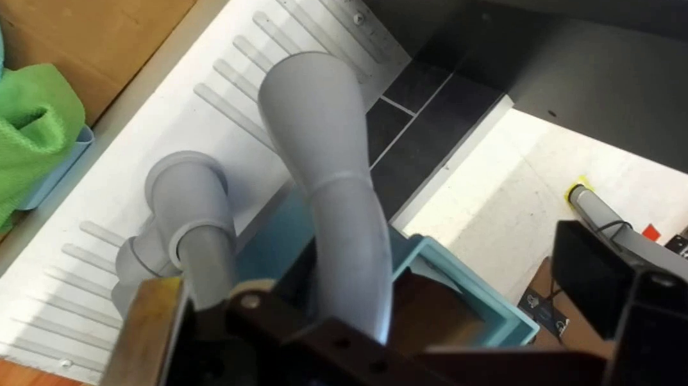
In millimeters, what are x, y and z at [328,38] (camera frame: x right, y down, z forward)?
(-10, -99, 300)

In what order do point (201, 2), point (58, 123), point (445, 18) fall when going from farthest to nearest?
point (201, 2) > point (58, 123) > point (445, 18)

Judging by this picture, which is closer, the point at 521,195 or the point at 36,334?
the point at 36,334

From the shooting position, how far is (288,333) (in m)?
0.10

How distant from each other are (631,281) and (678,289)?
0.01 meters

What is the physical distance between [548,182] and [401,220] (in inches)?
45.75

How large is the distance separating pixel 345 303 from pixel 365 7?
22.8 cm

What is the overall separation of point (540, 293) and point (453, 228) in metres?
0.39

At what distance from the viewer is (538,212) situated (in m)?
1.34

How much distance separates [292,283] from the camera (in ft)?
0.40

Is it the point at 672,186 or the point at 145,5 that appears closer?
the point at 145,5

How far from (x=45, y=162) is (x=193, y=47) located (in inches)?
4.12

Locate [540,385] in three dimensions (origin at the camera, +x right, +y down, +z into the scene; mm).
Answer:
(36, 35, 85)

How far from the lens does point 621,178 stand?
53.27 inches

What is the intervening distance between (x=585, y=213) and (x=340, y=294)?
4.236 ft

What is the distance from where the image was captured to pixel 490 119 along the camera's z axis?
0.25 m

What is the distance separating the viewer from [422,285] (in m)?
0.26

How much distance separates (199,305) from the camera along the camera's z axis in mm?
107

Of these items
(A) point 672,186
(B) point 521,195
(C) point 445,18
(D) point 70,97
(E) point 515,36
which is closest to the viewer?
(E) point 515,36

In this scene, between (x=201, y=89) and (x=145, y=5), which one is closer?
(x=201, y=89)

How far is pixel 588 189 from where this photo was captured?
4.273 feet

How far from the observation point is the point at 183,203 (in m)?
0.27

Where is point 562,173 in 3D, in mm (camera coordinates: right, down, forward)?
(601, -53, 1269)
